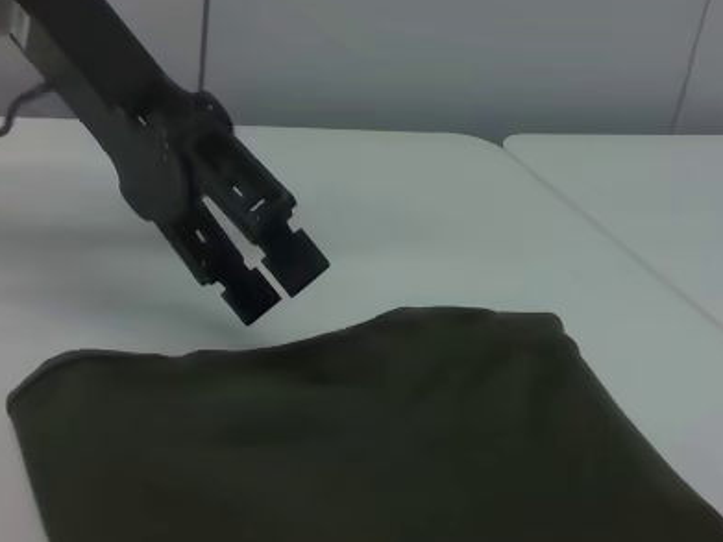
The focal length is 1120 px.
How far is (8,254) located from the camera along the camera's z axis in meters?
0.553

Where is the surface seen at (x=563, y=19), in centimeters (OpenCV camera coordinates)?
(15.6, -19.4, 86.4)

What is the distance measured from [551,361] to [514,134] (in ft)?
1.384

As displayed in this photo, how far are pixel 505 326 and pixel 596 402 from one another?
0.068 metres

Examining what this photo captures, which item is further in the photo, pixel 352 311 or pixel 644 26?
pixel 644 26

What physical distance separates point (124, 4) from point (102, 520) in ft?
1.555

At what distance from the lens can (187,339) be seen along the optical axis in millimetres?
502

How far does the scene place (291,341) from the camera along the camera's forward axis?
1.679ft

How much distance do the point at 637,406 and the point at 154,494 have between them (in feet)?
0.746

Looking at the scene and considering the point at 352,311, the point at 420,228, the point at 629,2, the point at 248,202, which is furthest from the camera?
the point at 629,2

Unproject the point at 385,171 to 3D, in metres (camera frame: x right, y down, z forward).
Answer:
(0.016, -0.066, 0.733)

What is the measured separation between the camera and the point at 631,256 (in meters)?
0.660

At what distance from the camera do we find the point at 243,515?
1.259 feet

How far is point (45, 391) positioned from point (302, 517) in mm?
122

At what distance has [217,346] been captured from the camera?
0.500 metres

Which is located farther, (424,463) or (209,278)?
(209,278)

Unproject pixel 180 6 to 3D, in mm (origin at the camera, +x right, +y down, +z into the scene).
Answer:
(-124, -181, 774)

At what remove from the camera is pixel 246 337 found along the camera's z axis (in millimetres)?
510

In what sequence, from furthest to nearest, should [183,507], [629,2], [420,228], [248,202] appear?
[629,2] > [420,228] > [248,202] > [183,507]

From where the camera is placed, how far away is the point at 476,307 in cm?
55.4

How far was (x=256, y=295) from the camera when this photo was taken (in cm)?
49.7

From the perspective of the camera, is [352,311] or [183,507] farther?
[352,311]

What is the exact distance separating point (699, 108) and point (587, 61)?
12.2 centimetres
